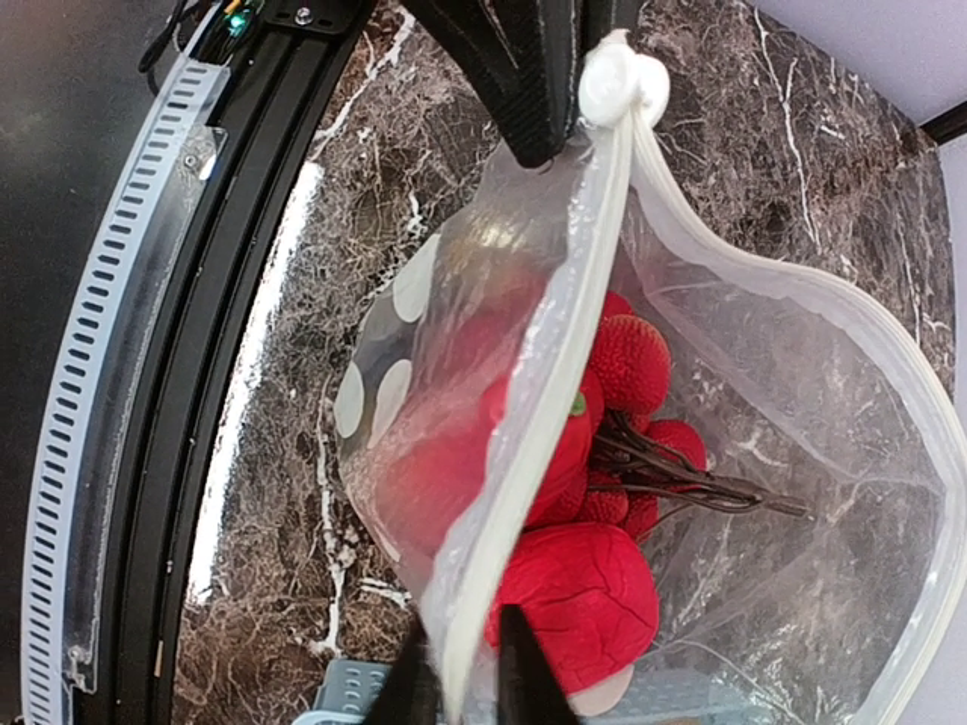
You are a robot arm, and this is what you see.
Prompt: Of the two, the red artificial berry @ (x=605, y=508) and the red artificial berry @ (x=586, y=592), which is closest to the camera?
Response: the red artificial berry @ (x=586, y=592)

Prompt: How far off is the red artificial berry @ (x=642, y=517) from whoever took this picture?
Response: 220 millimetres

